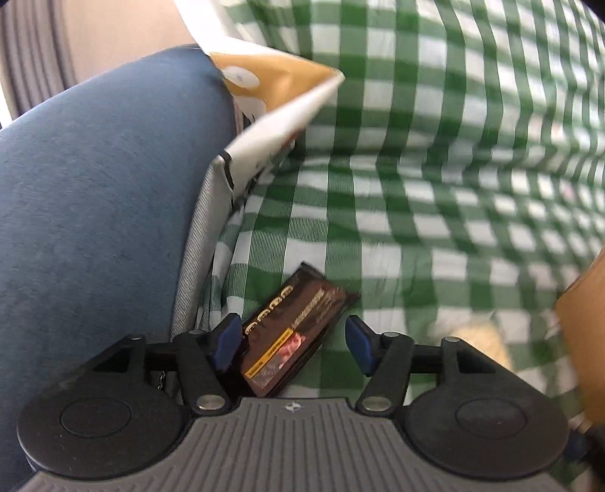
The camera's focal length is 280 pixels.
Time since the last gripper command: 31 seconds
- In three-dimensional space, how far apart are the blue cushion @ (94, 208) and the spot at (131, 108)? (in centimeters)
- Approximately 7.9 cm
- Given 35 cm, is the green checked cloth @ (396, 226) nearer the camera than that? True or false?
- True
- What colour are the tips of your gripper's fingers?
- Dark blue
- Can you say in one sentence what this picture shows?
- It shows my open gripper over a dark wrapped item on a checked cloth, next to a padded fabric surface.
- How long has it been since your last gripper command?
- 31 seconds
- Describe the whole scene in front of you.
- My gripper is open above a checked cloth, with a dark packaged item lying near its fingers. A padded, fabric-covered surface rises on the left, with a white and orange-yellow piece of packaging beside it. Part of a brown object shows at the right edge.
